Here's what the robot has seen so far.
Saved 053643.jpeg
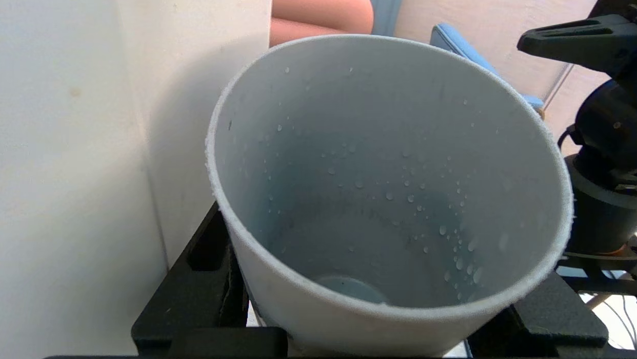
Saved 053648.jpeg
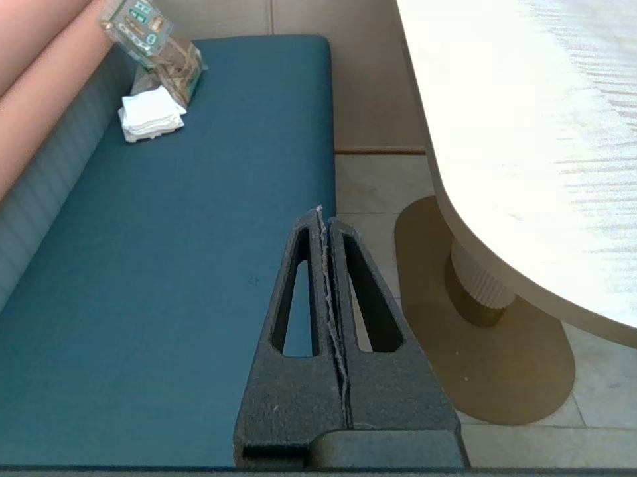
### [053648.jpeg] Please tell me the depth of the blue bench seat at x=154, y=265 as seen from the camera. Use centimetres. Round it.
74

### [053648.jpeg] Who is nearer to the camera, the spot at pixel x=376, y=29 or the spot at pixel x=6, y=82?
spot at pixel x=6, y=82

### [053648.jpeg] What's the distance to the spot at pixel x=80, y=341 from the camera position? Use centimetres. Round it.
64

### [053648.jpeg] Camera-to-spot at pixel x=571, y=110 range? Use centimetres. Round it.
47

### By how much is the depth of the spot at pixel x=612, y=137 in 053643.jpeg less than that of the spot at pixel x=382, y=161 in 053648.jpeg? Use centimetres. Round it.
149

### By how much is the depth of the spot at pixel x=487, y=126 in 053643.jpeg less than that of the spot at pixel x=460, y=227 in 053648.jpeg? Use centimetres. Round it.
27

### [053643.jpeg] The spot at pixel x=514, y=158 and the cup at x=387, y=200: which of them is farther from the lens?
cup at x=387, y=200

